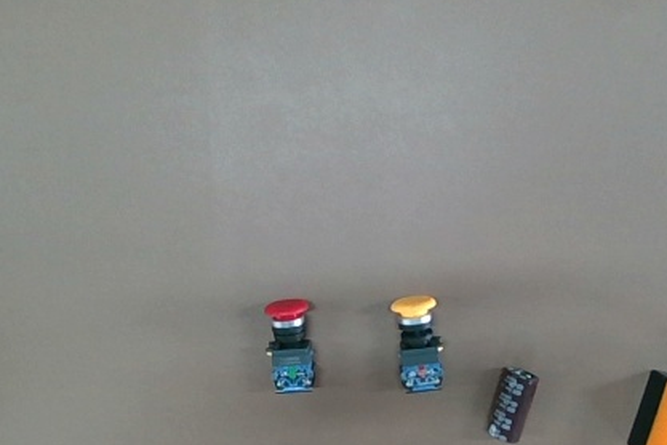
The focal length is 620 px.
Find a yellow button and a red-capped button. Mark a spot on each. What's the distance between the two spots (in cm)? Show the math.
Yellow button: pixel (411, 308), depth ≈ 52.3 cm
Red-capped button: pixel (287, 309), depth ≈ 52.9 cm
Offset in the image plane ≈ 10.6 cm
Depth offset = 52.9 − 52.3 = 0.6 cm
Total distance = √(offset in the image plane² + depth offset²) = √(10.6² + 0.6²) = 10.6 cm
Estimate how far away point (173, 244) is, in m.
0.55
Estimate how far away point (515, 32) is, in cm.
51.2
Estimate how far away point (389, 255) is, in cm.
54.6
